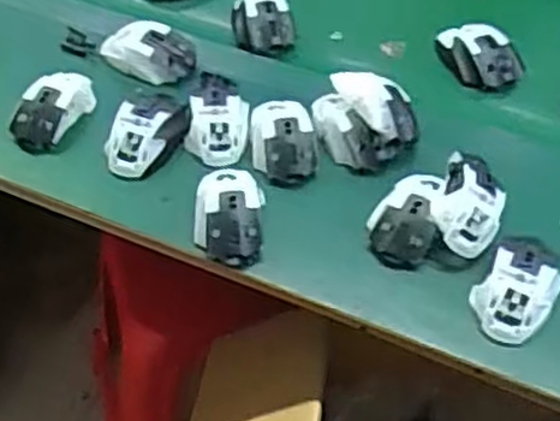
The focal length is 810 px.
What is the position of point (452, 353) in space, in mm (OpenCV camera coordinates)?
(154, 128, 740)

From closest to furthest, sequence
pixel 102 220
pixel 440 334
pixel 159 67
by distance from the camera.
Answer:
pixel 440 334
pixel 102 220
pixel 159 67

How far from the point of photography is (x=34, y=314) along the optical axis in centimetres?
180.2

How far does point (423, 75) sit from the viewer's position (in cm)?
105.5

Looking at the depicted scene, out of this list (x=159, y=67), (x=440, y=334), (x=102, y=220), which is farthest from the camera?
(x=159, y=67)

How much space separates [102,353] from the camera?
1.413m

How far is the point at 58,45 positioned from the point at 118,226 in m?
0.281

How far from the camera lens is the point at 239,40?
1.009 m

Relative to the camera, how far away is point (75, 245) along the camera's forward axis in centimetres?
178.7

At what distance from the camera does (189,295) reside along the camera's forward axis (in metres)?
0.998

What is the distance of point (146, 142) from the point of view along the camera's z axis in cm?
84.8

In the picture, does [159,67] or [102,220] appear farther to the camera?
[159,67]

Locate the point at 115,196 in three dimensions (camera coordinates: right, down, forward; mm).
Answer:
(-169, -14, 832)

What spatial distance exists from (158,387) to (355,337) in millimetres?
310

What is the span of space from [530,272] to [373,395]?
31.3 centimetres

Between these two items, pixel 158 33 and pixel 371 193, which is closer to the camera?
pixel 371 193

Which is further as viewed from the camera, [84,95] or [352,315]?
[84,95]

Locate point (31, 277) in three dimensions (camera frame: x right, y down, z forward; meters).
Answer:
(-0.556, 0.149, 1.794)

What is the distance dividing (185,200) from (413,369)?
13.95 inches

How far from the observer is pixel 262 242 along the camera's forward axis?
0.789m

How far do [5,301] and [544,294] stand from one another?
1363 mm

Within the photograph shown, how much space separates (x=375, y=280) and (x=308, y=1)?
85.6 cm

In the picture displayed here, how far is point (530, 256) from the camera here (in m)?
0.767
